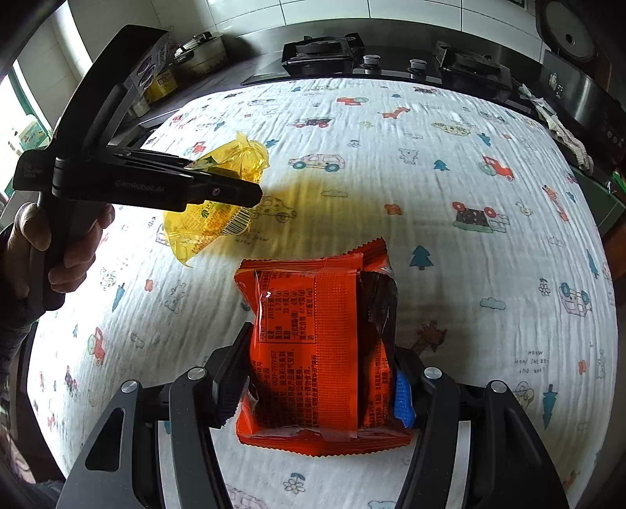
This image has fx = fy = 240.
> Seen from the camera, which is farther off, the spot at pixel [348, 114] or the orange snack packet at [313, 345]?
the spot at pixel [348, 114]
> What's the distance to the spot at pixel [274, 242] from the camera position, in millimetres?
180 millimetres
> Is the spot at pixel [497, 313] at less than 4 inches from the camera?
no
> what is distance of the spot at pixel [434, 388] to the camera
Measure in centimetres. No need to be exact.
6 centimetres
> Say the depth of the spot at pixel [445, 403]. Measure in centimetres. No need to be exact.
6 centimetres
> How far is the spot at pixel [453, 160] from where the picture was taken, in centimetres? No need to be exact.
19 centimetres
